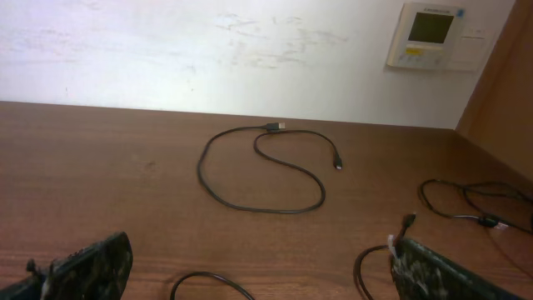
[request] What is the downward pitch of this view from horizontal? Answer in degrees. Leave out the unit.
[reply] 30
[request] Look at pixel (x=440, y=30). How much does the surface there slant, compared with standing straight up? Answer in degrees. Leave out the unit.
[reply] 0
